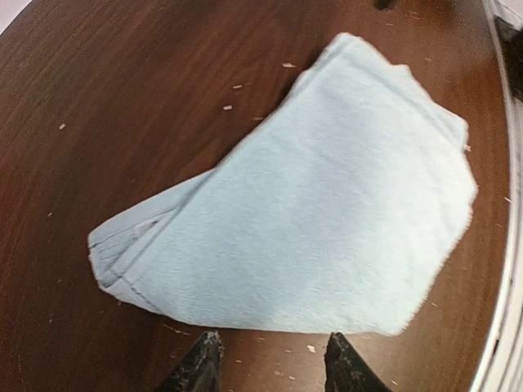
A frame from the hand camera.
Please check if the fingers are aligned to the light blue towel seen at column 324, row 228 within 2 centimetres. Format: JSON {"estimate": false}
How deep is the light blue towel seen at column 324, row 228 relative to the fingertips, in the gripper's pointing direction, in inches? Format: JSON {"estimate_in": 3.0}
